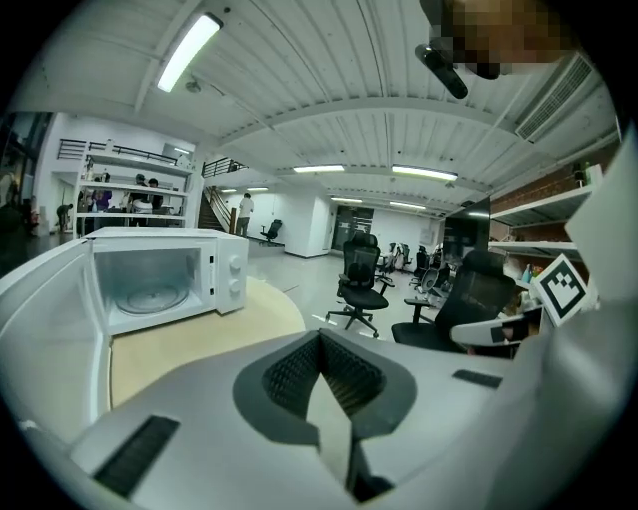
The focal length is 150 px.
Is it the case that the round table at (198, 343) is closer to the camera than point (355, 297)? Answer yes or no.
Yes.
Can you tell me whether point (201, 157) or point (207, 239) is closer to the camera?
Point (207, 239).
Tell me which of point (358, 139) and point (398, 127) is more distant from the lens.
Point (358, 139).
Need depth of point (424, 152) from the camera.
Approximately 2.16 m.
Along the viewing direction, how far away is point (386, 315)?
Approximately 2.16 m.
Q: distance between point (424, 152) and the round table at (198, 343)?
Approximately 3.68 m.
